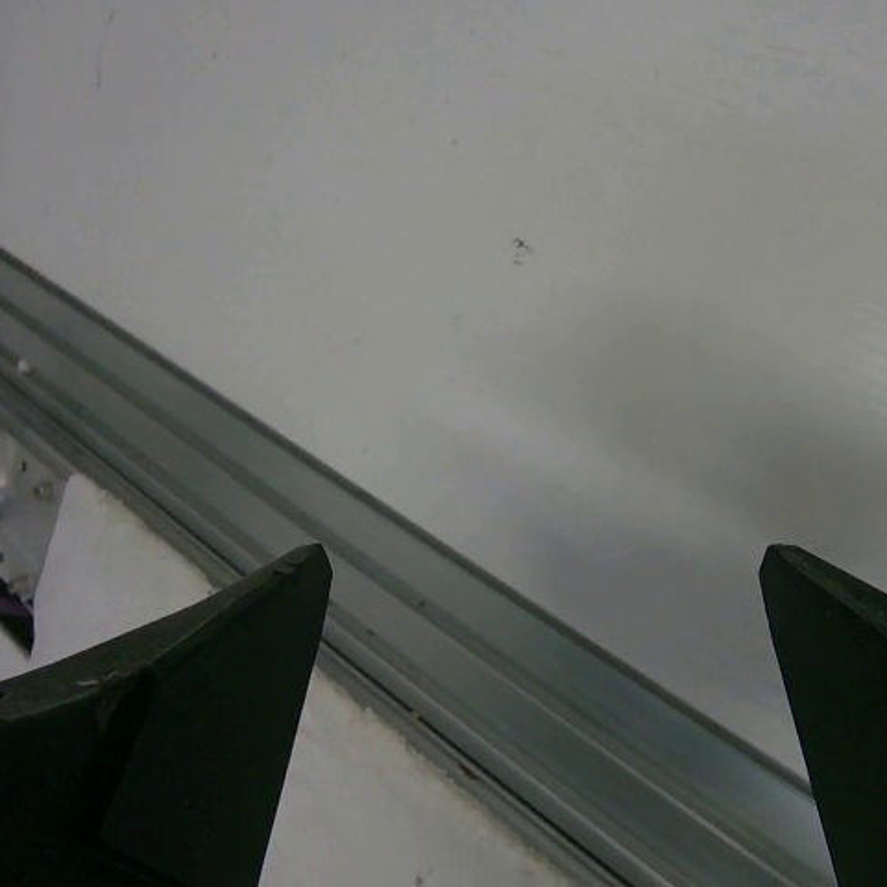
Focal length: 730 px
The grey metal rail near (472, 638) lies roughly 14.4 cm from the fingertips.
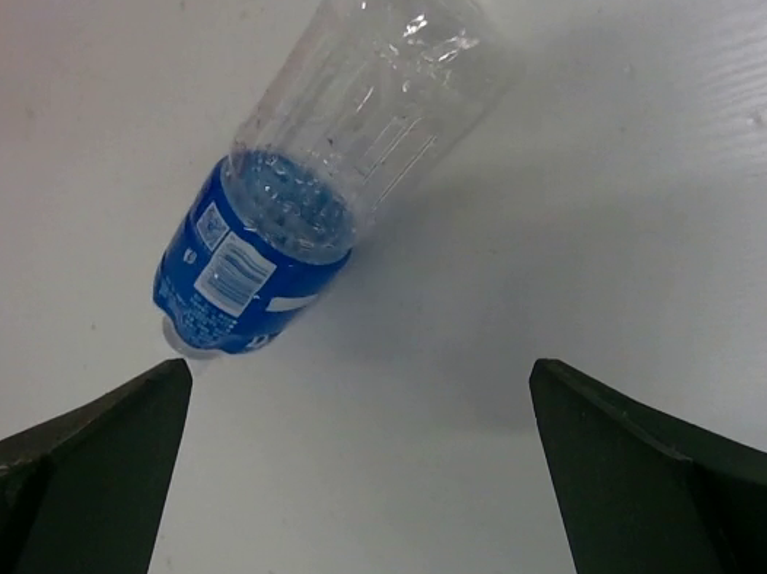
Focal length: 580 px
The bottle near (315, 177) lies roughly 11.1 cm from the fingertips.
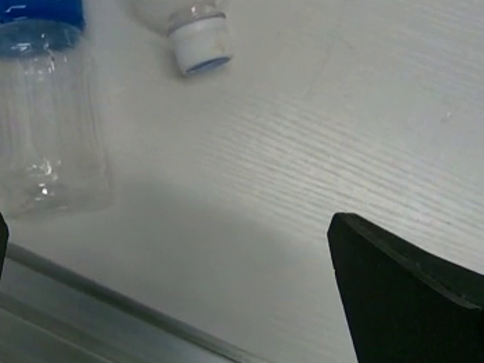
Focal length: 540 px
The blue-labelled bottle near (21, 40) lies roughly 16.8 cm from the fingertips.
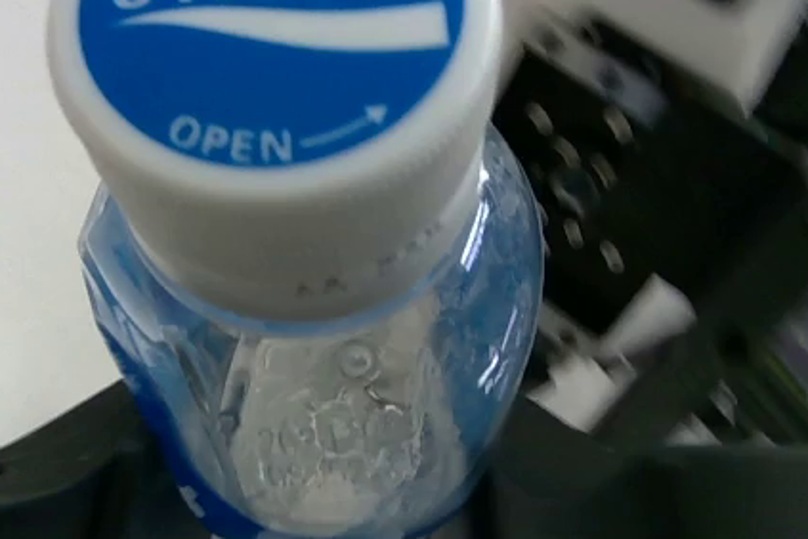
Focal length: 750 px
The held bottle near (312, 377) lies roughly 6.9 cm from the fingertips.
